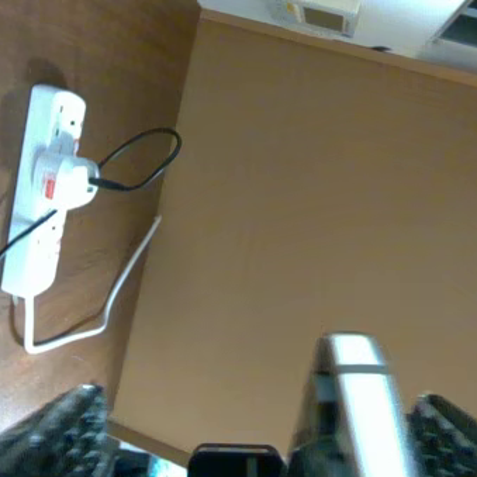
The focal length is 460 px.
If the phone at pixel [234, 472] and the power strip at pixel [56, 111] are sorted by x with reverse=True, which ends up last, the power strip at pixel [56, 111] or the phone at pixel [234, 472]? the power strip
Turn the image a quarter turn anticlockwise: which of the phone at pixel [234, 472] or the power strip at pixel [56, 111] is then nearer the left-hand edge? the power strip
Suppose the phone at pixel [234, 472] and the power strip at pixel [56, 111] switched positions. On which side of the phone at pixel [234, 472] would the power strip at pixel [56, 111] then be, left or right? right
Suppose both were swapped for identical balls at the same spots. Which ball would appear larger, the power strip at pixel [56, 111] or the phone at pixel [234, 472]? the phone
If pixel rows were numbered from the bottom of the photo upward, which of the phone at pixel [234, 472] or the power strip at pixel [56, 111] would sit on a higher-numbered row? the power strip
